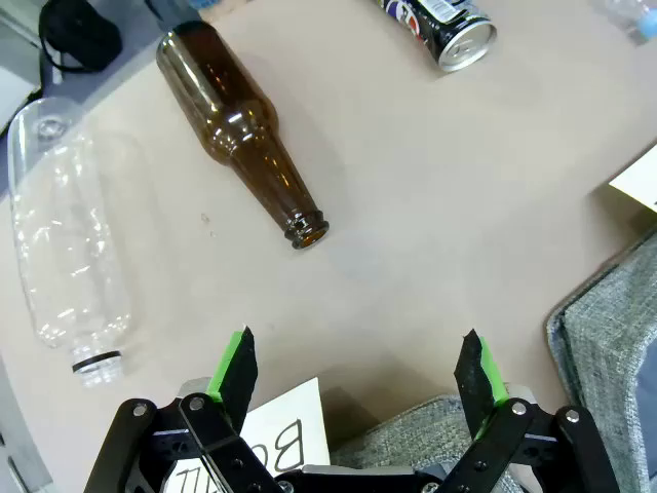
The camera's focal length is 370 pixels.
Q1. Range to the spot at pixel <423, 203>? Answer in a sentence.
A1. The spot at pixel <423, 203> lies at roughly 24.0 cm from the camera.

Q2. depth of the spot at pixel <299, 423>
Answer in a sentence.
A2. Relative to the camera, the spot at pixel <299, 423> sits at a depth of 20.1 cm.

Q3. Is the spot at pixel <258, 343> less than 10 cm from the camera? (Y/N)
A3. N

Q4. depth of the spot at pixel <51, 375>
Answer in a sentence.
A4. In camera coordinates, the spot at pixel <51, 375> has a depth of 27.6 cm.

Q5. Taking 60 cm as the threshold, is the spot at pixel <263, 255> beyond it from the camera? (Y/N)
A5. N

